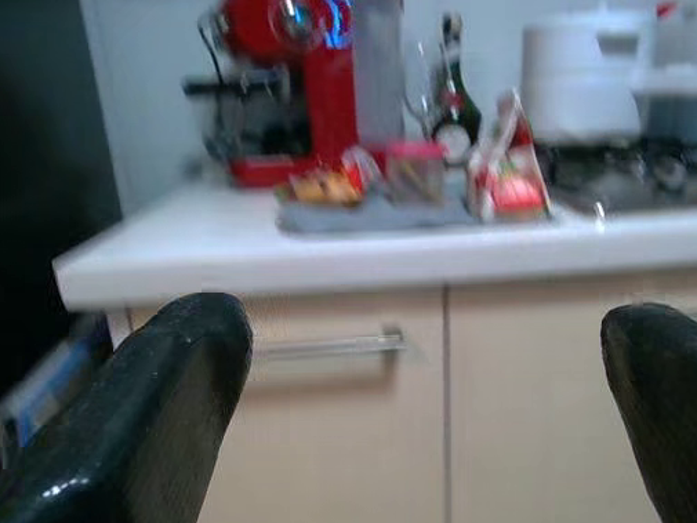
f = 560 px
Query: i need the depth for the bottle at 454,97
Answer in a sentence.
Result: From the lens, the bottle at 454,97 is about 888 mm away.
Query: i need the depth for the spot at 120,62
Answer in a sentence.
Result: From the lens, the spot at 120,62 is about 960 mm away.
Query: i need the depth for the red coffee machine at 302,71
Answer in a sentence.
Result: From the lens, the red coffee machine at 302,71 is about 801 mm away.
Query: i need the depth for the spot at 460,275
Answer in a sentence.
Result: From the lens, the spot at 460,275 is about 491 mm away.
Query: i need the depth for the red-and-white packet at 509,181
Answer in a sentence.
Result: From the lens, the red-and-white packet at 509,181 is about 524 mm away.
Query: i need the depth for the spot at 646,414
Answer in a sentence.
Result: From the lens, the spot at 646,414 is about 83 mm away.
